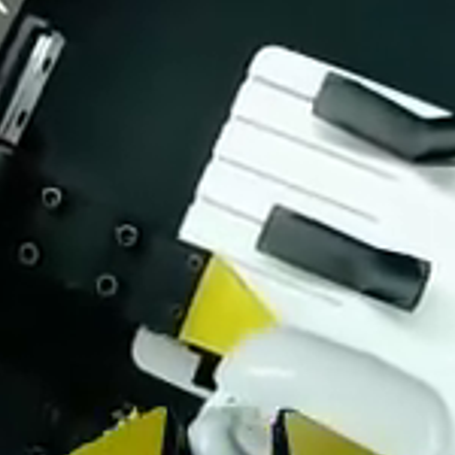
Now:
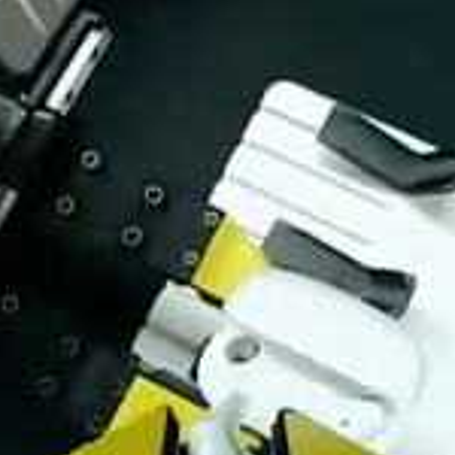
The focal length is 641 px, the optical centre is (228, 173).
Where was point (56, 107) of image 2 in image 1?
[6, 136]
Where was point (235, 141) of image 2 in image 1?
[223, 117]
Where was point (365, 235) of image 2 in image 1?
[371, 211]
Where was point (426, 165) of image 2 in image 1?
[434, 133]
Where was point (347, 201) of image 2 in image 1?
[350, 176]
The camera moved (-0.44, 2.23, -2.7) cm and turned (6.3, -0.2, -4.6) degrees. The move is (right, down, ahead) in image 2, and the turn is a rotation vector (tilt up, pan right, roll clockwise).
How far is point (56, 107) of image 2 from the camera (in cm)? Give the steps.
Same point in image 1: (6, 136)
Lens distortion: too large to triangulate
Estimated depth ≈ 17.6 cm
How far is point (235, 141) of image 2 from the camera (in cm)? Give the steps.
Same point in image 1: (223, 117)
Lens distortion: small
Without the rotation = (223, 117) rotated by (-6.3, 0.2, 4.6) degrees = (227, 187)
Shift in y = 187 - 141 = 46 px
Pixels from centre = 187 - 173 = 14 px
Depth = (focal length · move down - pixels from centre · move ahead) / shift = (641 · 2.23 - 14 · (-2.7)) / 46 = (1429.43 - (-37.8)) / 46 = 1467.23 / 46 = 31.9 cm
